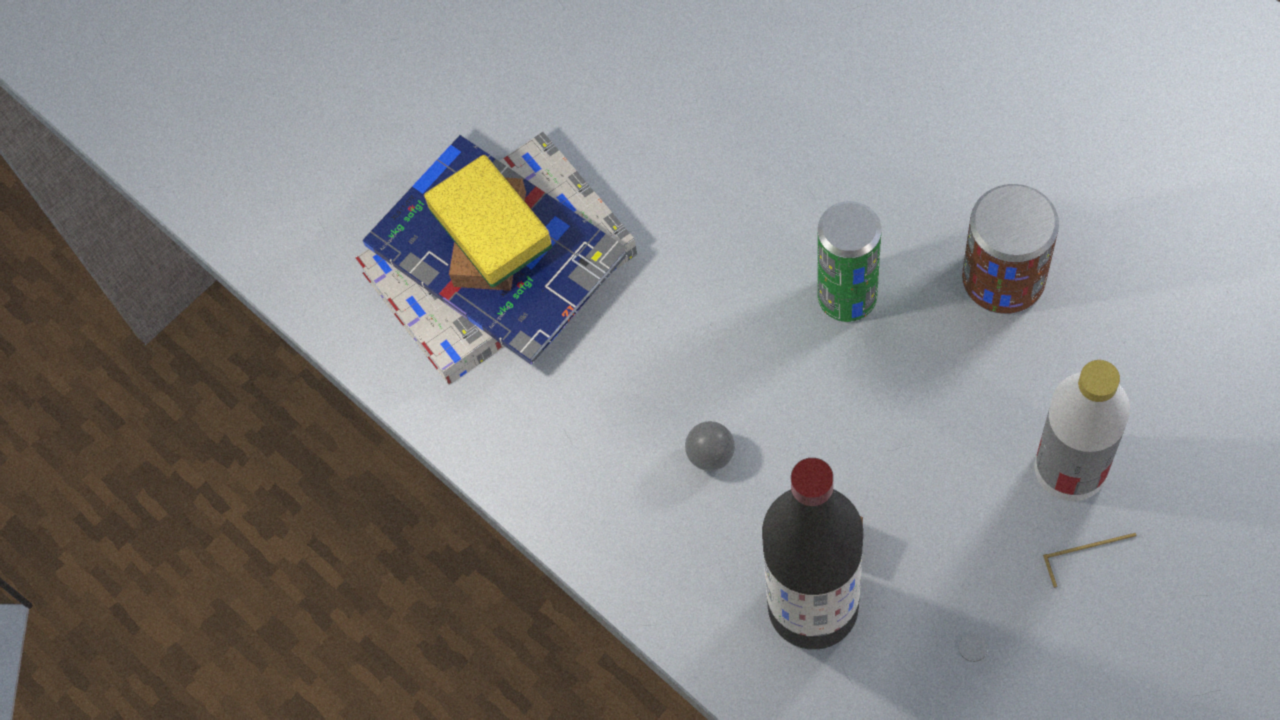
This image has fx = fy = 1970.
Query: Please estimate how far the can at (1009, 248) lies from the bottle at (1082, 432). Round it.
Result: About 0.2 m.
Query: More than 0.17 m wide: is that true of the can at (1009, 248)? Yes or no?
Result: No.
Query: what depth is the bottle at (1082, 432) at
Round it.
Result: About 1.5 m.
Query: What depth does the camera see the hex key at? Round it.
Result: About 1.6 m.
